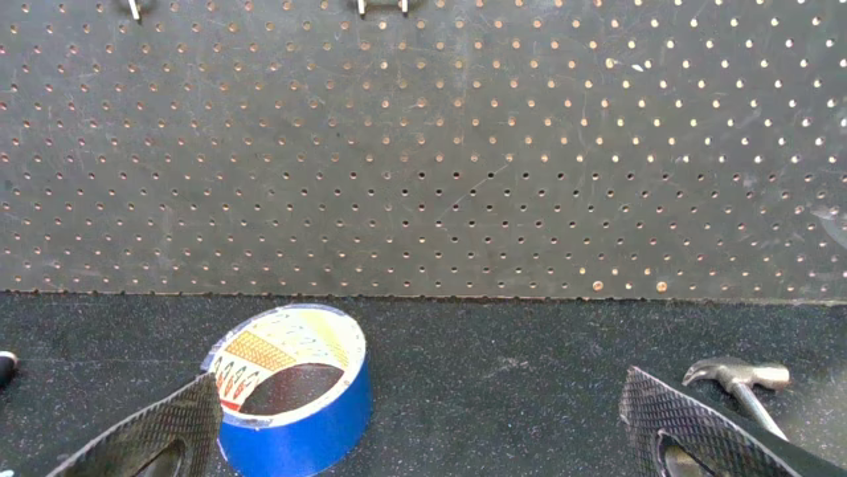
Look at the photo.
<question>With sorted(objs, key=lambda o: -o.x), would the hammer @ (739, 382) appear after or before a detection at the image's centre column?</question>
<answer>before</answer>
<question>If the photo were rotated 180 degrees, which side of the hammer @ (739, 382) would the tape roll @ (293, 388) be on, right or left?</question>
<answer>right</answer>
